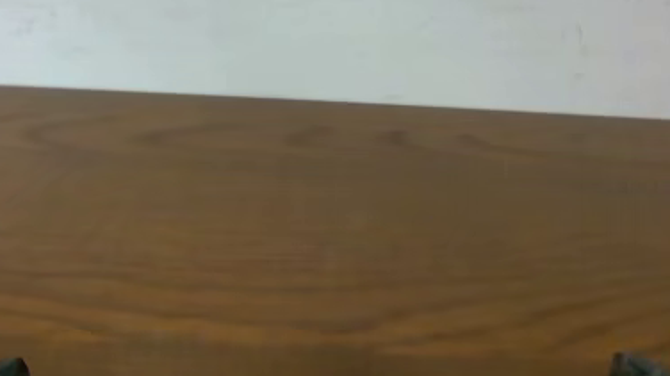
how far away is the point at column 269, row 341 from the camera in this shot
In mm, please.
322 mm
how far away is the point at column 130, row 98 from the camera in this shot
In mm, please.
576 mm
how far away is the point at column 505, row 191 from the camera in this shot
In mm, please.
481 mm
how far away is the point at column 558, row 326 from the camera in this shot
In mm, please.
352 mm
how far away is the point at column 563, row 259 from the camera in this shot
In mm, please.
409 mm
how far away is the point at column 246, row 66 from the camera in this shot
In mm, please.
579 mm
